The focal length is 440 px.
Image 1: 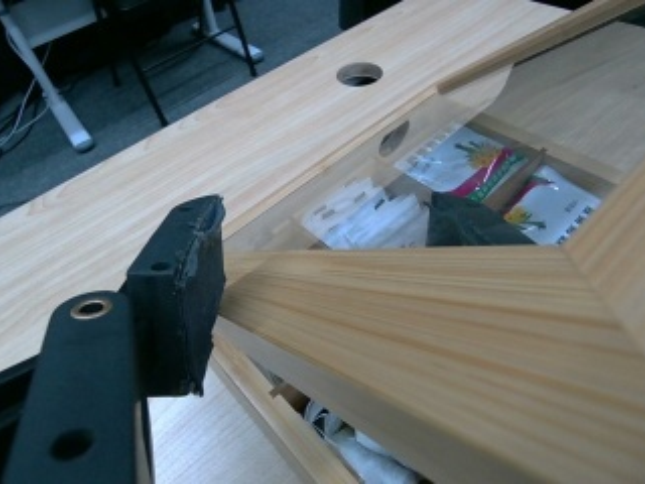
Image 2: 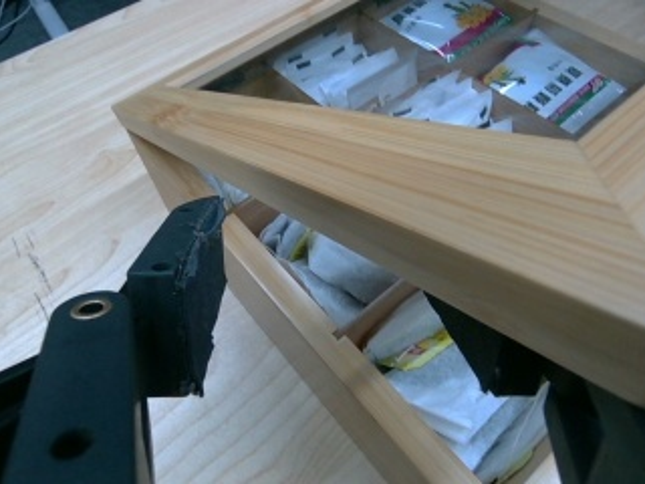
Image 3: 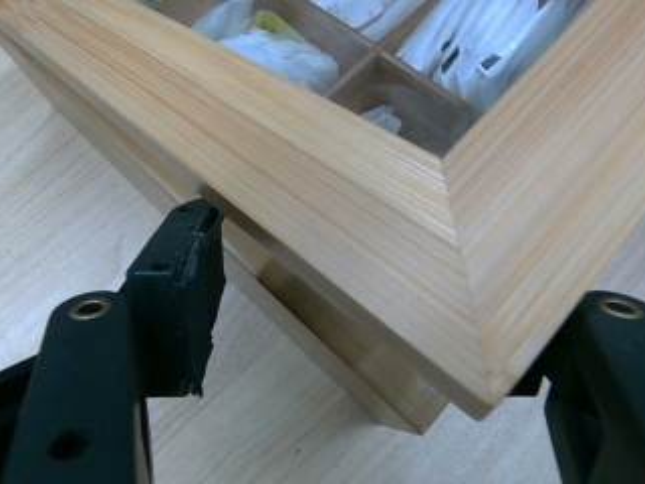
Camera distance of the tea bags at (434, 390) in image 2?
0.163 metres
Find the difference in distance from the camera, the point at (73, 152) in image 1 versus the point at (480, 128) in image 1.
1.257 metres
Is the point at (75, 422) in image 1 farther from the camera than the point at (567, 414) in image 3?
No
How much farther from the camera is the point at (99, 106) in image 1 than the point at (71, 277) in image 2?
1.485 metres
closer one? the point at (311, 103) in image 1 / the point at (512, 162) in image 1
The point at (512, 162) in image 1
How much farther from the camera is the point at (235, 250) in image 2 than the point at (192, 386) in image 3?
0.090 metres
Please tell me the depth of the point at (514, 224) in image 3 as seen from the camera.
0.074 metres
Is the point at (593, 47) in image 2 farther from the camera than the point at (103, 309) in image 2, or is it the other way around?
The point at (593, 47) in image 2
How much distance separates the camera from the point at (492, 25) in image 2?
0.255 metres
